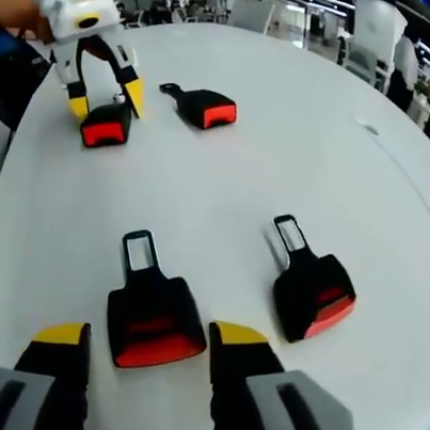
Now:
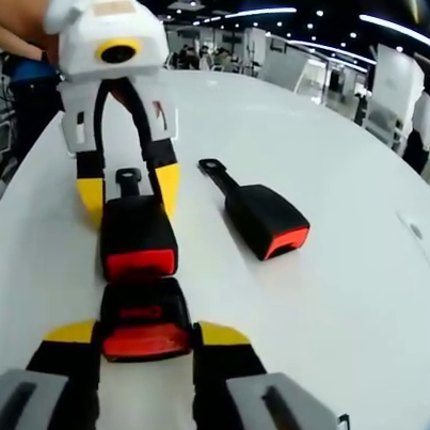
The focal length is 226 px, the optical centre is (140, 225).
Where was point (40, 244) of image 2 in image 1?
[50, 151]
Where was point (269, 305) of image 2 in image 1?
[211, 153]
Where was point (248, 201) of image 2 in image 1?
[189, 97]
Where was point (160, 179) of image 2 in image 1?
[129, 90]
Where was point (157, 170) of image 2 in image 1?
[126, 85]
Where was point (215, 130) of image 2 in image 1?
[175, 67]
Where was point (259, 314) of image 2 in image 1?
[203, 157]
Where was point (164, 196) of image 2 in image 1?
[131, 103]
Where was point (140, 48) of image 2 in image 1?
[101, 17]
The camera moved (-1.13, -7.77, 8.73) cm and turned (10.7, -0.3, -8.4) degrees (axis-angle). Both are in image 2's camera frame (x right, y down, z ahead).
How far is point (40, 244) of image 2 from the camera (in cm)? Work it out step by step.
In image 1: (50, 151)
Lens distortion: too large to triangulate
Estimated depth: about 18.9 cm
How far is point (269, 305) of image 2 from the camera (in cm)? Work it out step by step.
In image 1: (211, 153)
Lens distortion: too large to triangulate
Estimated depth: about 13.3 cm
